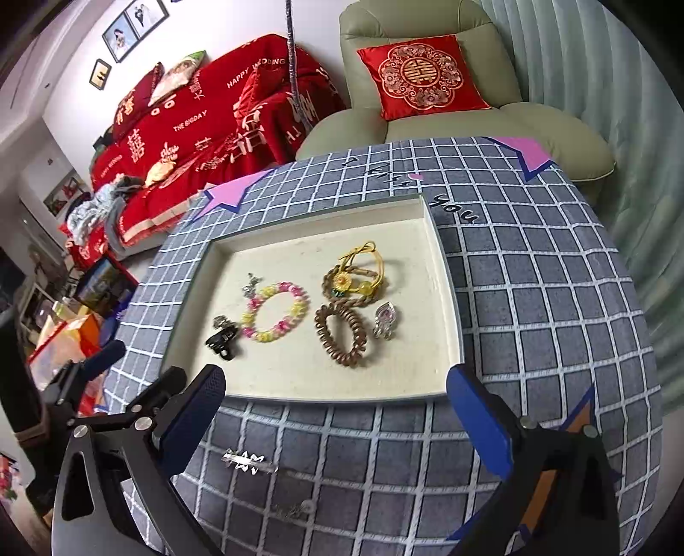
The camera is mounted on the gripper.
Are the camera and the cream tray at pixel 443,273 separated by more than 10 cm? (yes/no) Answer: yes
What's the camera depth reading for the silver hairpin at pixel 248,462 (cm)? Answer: 18.6 cm
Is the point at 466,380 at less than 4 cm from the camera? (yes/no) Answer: no
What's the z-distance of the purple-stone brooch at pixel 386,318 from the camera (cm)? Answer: 22.3 cm
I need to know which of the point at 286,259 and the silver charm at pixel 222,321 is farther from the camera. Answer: the point at 286,259
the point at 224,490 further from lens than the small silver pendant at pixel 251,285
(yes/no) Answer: no
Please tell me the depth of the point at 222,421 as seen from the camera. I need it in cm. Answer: 21.6 cm
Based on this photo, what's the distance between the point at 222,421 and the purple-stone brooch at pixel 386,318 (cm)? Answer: 18.4 cm
